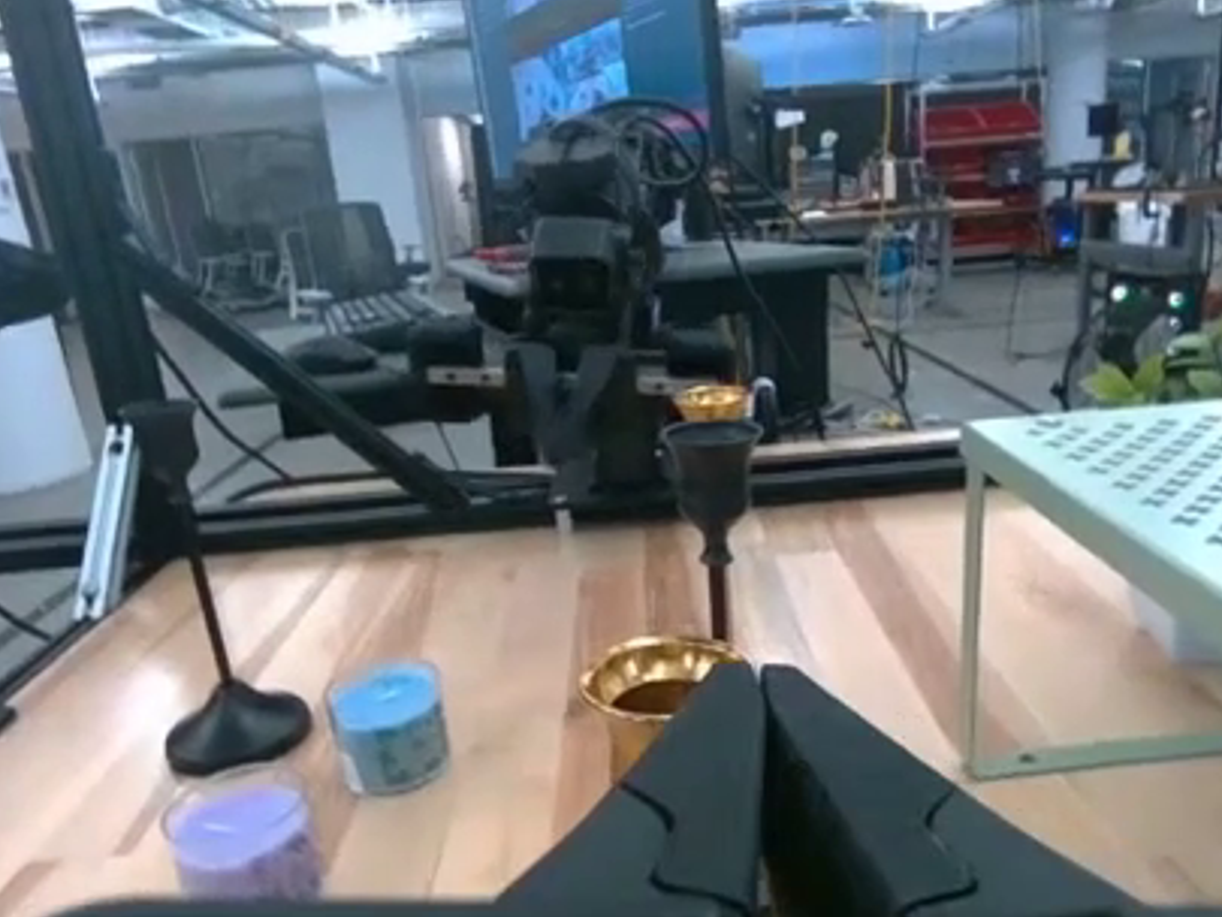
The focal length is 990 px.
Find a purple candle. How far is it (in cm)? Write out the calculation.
Location: (236, 828)
Edges: (167, 834), (312, 834)
Apparent span = 312 − 167 = 145 px
Physical span ≈ 5.2 cm
Depth = focal length × physical span ÷ apparent span = 990 × 5.2 ÷ 145 = 35.5 cm
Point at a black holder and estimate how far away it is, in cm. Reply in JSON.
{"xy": [251, 725], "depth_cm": 46.6}
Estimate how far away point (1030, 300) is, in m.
4.292
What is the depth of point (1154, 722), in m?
0.439
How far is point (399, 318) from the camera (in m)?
1.206
